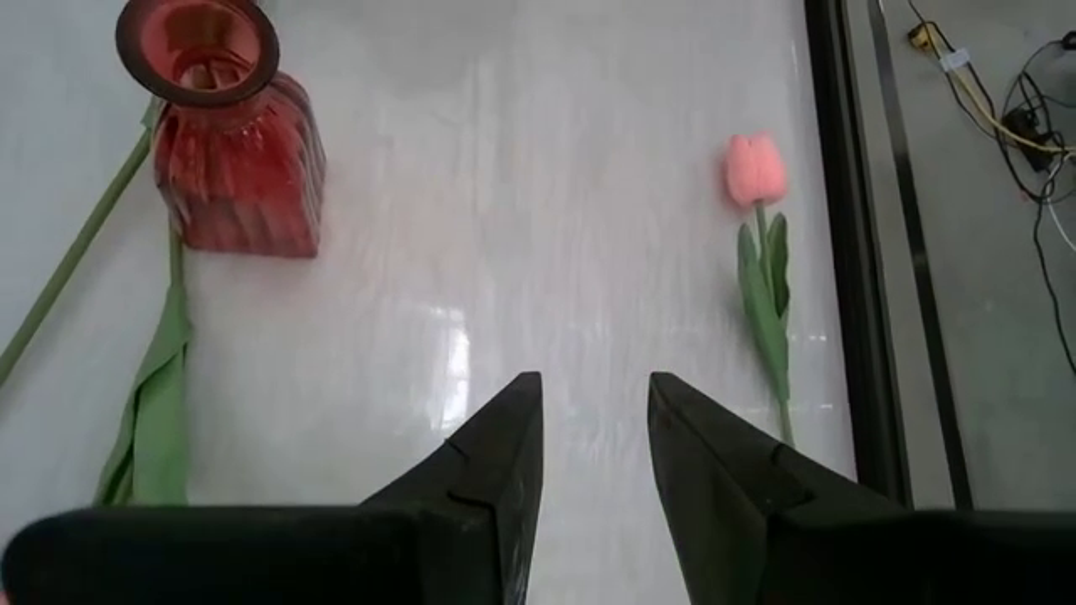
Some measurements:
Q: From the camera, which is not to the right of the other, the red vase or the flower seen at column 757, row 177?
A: The red vase.
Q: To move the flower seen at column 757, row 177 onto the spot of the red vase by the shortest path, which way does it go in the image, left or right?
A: Left.
